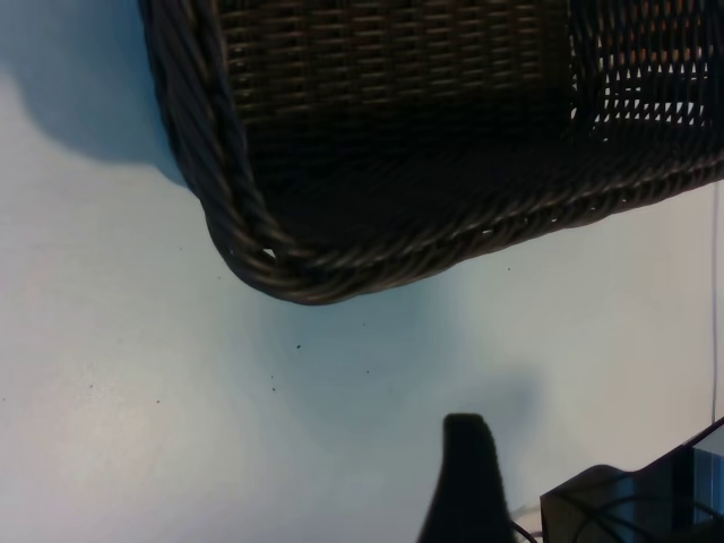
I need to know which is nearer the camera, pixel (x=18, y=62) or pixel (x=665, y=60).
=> pixel (x=18, y=62)
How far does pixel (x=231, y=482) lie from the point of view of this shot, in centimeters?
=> 17.2 centimetres
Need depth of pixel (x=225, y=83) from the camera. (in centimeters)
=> 10.7 centimetres
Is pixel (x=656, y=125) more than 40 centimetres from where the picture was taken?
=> no
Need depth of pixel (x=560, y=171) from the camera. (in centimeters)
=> 16.6 centimetres
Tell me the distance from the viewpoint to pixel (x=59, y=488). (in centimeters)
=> 14.2 centimetres
